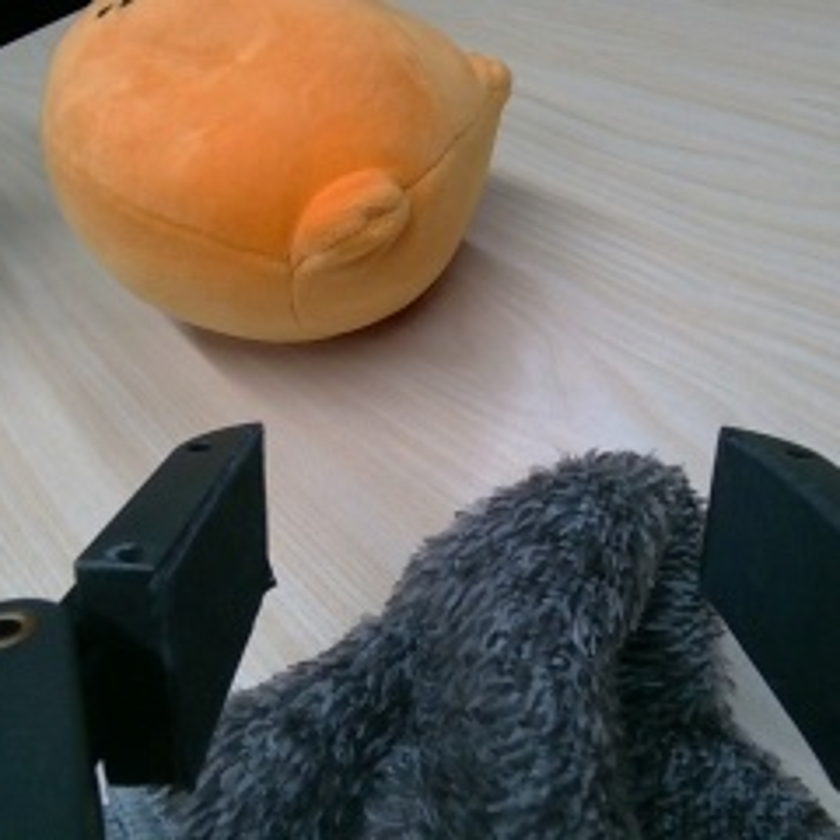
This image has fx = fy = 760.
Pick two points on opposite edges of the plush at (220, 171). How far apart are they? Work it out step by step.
Actual size ~ 13.0 cm
Opposite edges: (50, 171), (488, 171)
Apparent size = 488 - 50 = 438 px
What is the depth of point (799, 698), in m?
0.082
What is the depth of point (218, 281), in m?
0.215
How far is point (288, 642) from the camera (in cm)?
19.4
